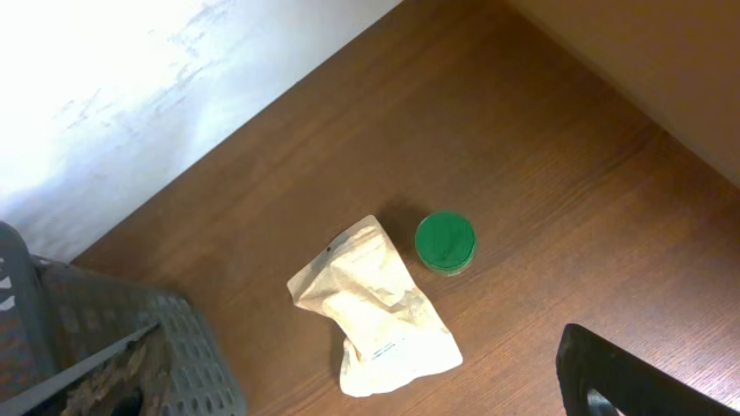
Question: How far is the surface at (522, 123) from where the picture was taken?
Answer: ~51.8 centimeters

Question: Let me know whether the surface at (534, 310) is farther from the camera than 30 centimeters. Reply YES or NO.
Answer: YES

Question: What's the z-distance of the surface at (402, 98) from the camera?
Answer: ~57.0 centimeters

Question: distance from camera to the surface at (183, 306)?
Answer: ~51.7 centimeters

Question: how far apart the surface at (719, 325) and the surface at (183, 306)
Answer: ~64.8 centimeters

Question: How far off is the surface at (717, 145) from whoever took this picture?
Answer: ~43.1 centimeters

